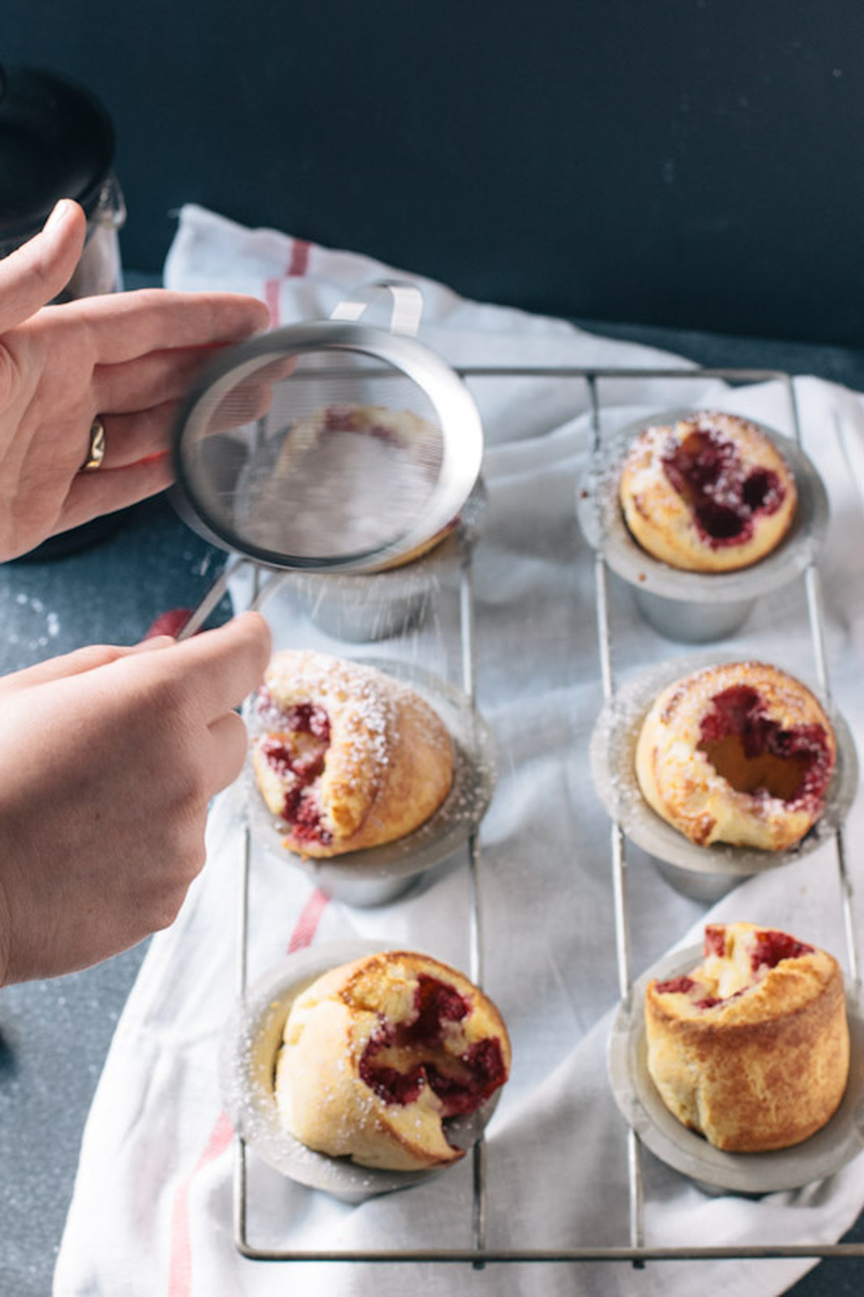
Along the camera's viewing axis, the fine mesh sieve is 82.5 centimetres out.
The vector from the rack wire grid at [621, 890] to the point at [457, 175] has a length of 32.1 centimetres.
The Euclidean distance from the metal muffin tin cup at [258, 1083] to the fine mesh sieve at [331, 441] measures 23.5 centimetres.
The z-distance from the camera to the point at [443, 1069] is 73.9 centimetres.
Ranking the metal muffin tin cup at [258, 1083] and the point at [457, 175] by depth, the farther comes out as the point at [457, 175].
